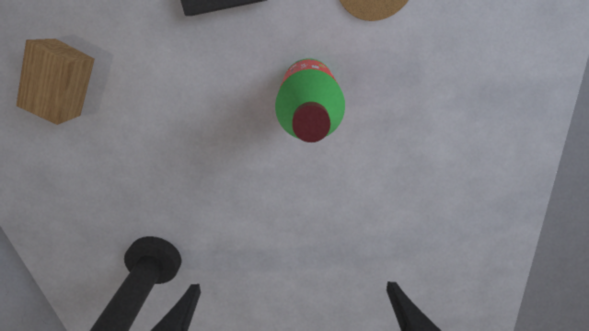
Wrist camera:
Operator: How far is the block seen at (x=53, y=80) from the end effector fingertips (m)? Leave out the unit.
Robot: 0.383
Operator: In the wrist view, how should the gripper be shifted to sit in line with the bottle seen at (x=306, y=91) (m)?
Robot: 0.012 right / 0.067 up
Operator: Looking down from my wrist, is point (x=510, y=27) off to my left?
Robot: No.
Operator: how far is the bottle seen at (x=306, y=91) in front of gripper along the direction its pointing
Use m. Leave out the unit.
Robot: 0.147
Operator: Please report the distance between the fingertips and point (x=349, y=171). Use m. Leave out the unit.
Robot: 0.311
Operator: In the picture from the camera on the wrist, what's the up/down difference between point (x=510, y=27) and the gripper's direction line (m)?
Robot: 0.117 up
